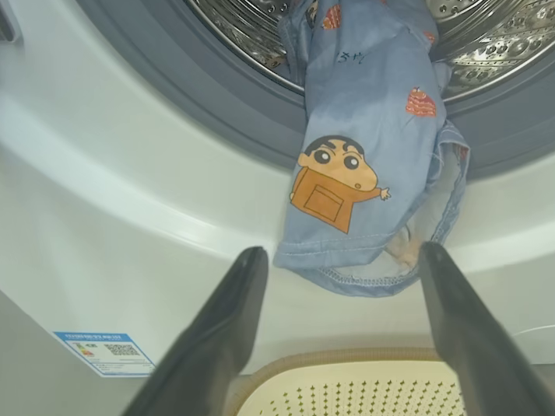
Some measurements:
whats closer to the camera the clothes at pixel (x=361, y=173) or the washing machine at pixel (x=89, y=188)
Tell me briefly.
That's the clothes.
Find the real distance, not the image one, between the washing machine at pixel (x=89, y=188) and the clothes at pixel (x=361, y=173). A rough figure will do. Tell me briefly.
I get 0.15 meters.
Work out how far the point at (x=266, y=347) is from the camera's viewpoint. A rough figure will do. Tell me briefly.
About 0.37 meters from the camera.
In the actual world, the point at (x=56, y=84) is how far from the point at (x=328, y=182)? A rough figure will do. Tell me briefly.
The distance is about 0.14 meters.
I'm trying to figure out how much farther back the point at (x=119, y=313) is than the point at (x=44, y=142). Any idea? A rough figure will do. Tell me briefly.
Close to 0.12 meters.
Tell me how far it is between the point at (x=266, y=347) and the point at (x=44, y=142). A rough figure will do. Tell me briefly.
Just about 0.25 meters.
distance the point at (x=155, y=313) and the point at (x=507, y=205)
A rough figure will do. Tell me briefly.
Close to 0.28 meters.
The point at (x=328, y=182) — depth? A rough figure will do. Tell me briefly.
The depth is 0.20 meters.
